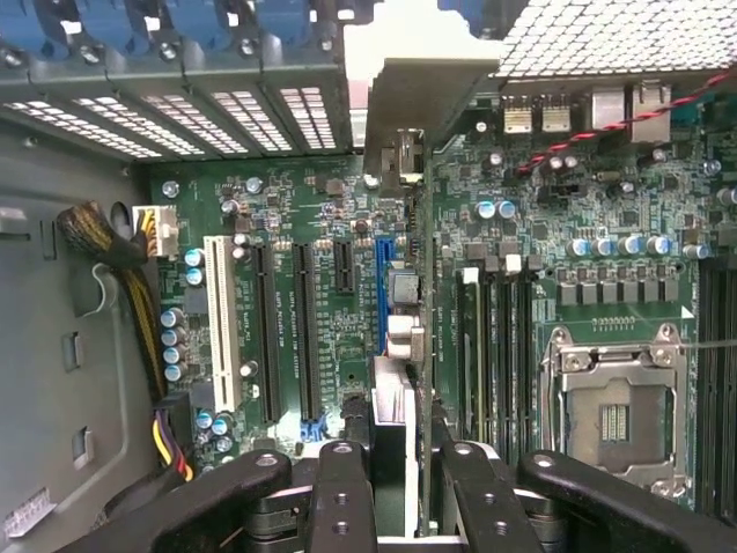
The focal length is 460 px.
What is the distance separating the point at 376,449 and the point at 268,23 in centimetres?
10.7

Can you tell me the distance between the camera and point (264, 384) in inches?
8.94

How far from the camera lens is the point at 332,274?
22.9cm

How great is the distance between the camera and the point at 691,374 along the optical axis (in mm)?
233

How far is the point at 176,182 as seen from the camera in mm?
226

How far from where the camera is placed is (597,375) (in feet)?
0.750

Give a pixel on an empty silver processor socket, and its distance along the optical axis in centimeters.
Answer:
(611,417), 23.2 centimeters

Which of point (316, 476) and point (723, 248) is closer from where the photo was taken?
point (316, 476)

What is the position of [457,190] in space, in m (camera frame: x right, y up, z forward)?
(0.044, 0.043, 0.227)

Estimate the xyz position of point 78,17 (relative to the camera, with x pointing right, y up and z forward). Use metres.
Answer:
(-0.071, 0.063, 0.110)

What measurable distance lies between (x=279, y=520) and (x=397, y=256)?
0.150 m

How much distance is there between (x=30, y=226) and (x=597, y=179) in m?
0.243

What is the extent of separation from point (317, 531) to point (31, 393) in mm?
130

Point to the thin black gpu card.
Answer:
(405, 172)

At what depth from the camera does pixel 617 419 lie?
9.14 inches

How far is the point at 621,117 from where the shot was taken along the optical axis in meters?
0.198

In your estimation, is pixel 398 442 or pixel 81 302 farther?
pixel 81 302

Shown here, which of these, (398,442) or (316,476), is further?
(398,442)

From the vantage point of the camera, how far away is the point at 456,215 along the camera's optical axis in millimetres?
228
